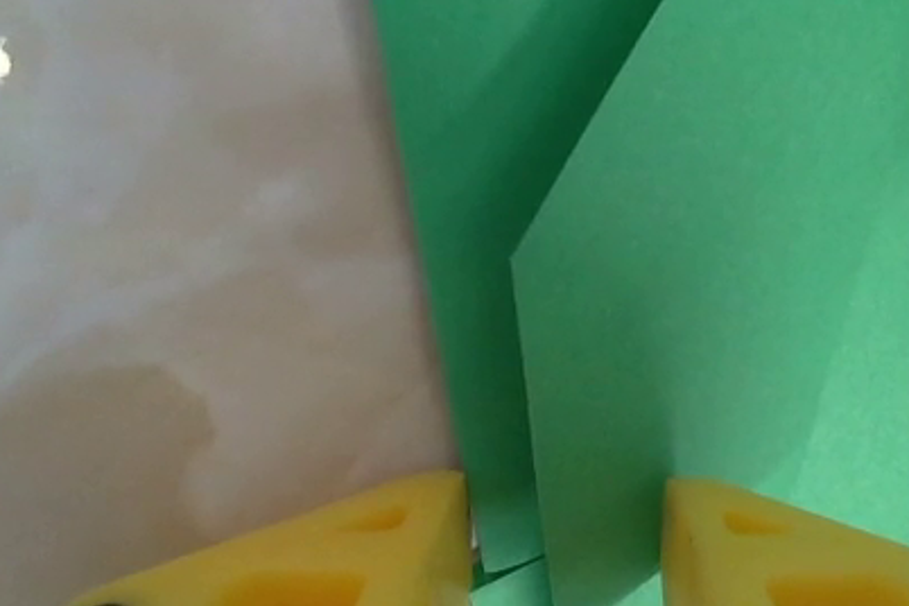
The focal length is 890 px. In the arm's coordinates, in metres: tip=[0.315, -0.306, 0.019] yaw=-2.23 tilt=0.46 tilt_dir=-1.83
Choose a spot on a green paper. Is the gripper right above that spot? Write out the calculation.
Green paper: pixel (826, 243)
Where the gripper would land: (559, 503)
Offset right in the picture ≈ 0.032 m
Offset up in the picture ≈ 0.025 m
Picture right, in the arm's axes = (cos(yaw), sin(yaw)) = (cos(-2.23), sin(-2.23)) = (-0.612, -0.790)
Picture up, in the arm's axes = (-sin(yaw), cos(yaw)) = (0.790, -0.612)
Move = offset right · picture right + offset up · picture up = 0.032 · (-0.612, -0.790) + 0.025 · (0.790, -0.612) = (0.000, -0.041) m
New position = tip + move = (0.315, -0.306) + (0.000, -0.041) = (0.315, -0.347) m
Distance to move = √(0.000² + (-0.041)²) = 0.041 m
Lined up (within 0.02 m)? 0.041 ≥ 0.02, so no
